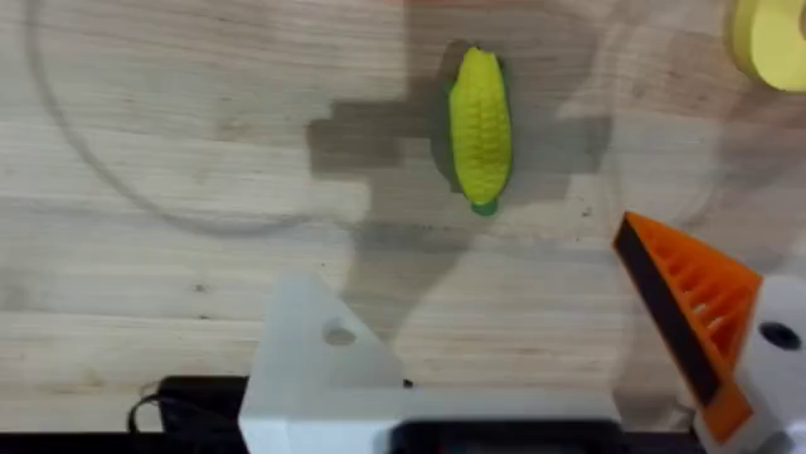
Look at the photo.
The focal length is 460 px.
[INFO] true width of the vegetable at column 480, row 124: 3.2 cm
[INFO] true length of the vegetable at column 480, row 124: 9.1 cm
